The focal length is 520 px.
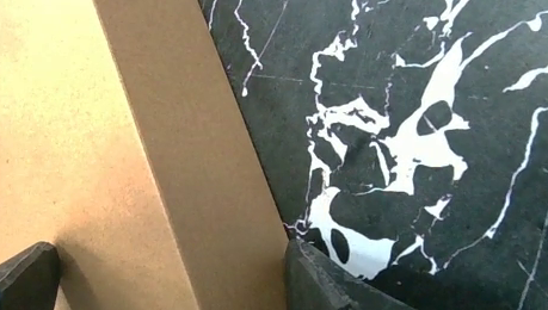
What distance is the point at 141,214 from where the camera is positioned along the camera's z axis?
12.2 cm

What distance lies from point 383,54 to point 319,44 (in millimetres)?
19

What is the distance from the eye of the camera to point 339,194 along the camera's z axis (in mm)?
152

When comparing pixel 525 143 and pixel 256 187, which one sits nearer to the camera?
pixel 525 143

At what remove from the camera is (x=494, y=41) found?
13.1 centimetres

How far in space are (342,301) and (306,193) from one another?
62 mm

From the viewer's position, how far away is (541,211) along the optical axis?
12.7 centimetres

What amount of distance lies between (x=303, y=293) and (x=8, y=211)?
0.10 m

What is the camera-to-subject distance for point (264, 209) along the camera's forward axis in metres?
0.15

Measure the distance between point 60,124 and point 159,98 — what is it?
29mm

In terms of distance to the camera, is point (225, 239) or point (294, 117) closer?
point (225, 239)

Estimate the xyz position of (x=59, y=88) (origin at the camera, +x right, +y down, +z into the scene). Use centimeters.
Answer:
(-5.9, -1.8, 13.6)

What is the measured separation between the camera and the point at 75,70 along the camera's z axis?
13.3cm

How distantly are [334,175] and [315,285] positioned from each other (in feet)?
0.15

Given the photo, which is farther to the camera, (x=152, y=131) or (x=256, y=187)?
(x=256, y=187)

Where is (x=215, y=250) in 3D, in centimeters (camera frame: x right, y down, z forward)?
(-1.5, 2.4, 12.7)

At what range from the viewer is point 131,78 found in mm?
129

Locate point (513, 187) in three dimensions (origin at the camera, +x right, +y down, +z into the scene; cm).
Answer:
(5.5, 0.8, 12.9)

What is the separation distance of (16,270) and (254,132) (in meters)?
0.08

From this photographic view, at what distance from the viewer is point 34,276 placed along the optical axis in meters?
0.11

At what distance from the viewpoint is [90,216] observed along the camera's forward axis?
0.13 metres
